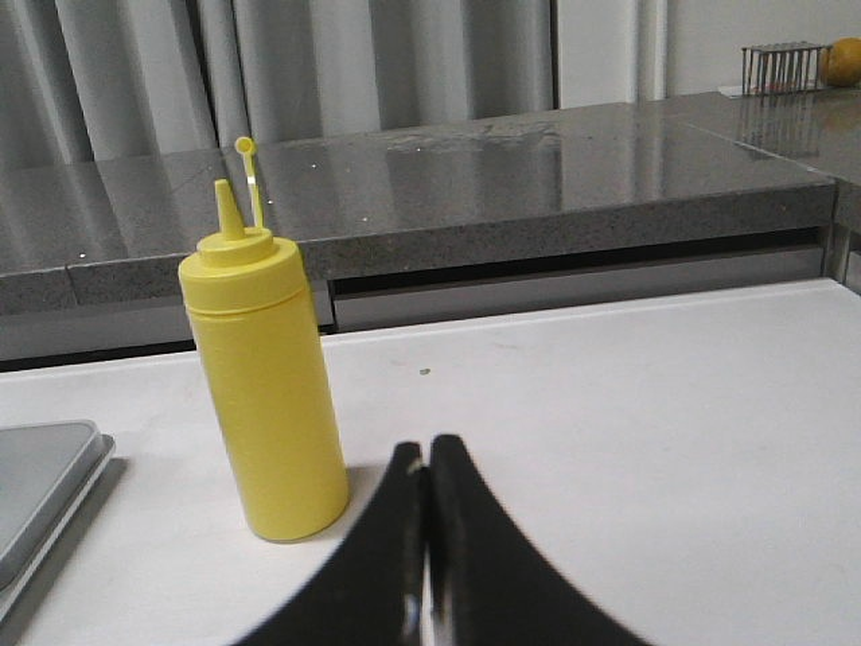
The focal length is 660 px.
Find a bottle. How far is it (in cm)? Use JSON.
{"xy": [246, 292], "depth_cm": 31.5}
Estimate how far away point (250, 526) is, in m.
0.39
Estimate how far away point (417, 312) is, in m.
0.63
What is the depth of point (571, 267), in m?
0.62
